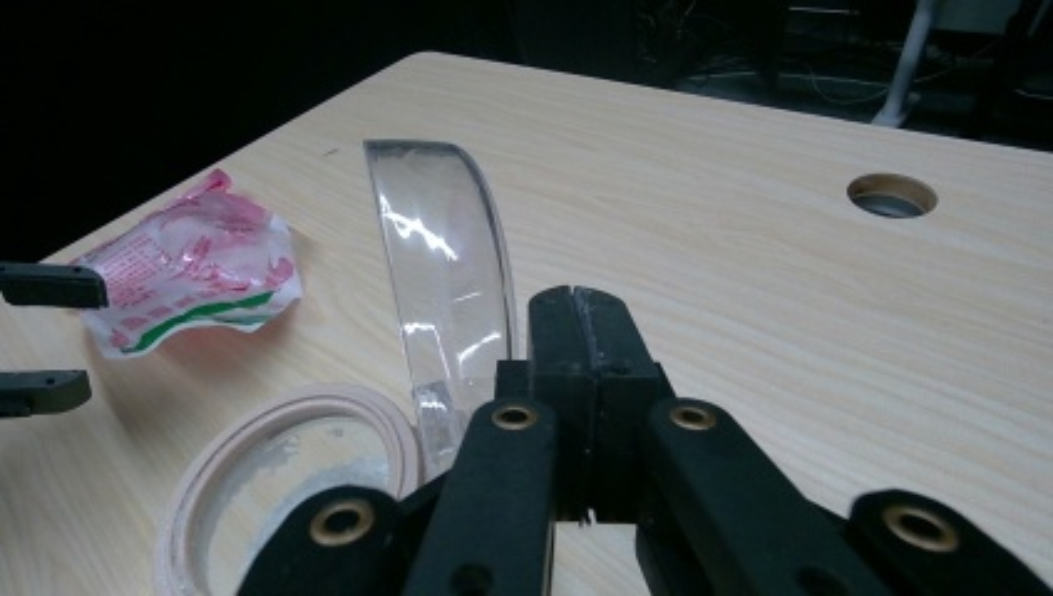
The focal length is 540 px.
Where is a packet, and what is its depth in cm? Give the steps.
Pixel: (194, 269)
Edges: (96, 339), (280, 221)
Size in the image = √((280 − 96)² + (339 − 221)²) = 219 px
Physical size ≈ 14.1 cm
Depth = focal length × physical size / size in the image = 540 × 14.1 / 219 = 34.8 cm
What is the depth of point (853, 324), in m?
0.28
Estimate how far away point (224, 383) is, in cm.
32.2
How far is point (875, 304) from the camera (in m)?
0.28
